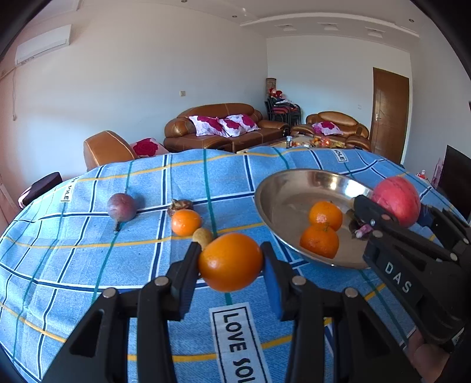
> An arrow in the image starts at the large orange located at (230, 262) and ends at the purple fruit located at (121, 207). Ignoring vertical movement, which way does it point, left or right?
Left.
> Pulling a string tight with the purple fruit located at (121, 207) as the anchor and the large orange located at (230, 262) as the far end, which way does it stretch in the image, right or left?
Right.
